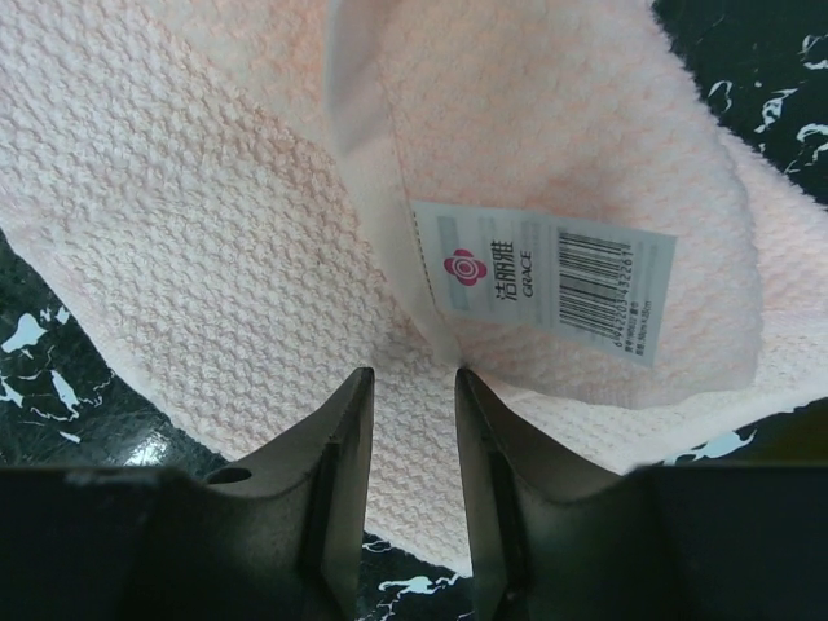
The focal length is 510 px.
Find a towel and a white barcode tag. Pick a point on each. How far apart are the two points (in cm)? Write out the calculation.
Towel: at (179, 167), depth ~ 12.9 cm
White barcode tag: at (585, 281), depth ~ 14.8 cm
Gap in the image plane ~ 11.4 cm
Depth gap = 14.8 - 12.9 = 1.9 cm
Straight-line distance = sqrt(gap in the image plane**2 + depth gap**2) = sqrt(11.4**2 + 1.9**2) = 11.6 cm
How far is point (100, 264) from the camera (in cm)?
13.7
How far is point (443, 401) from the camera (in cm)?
16.7
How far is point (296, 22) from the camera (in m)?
0.118
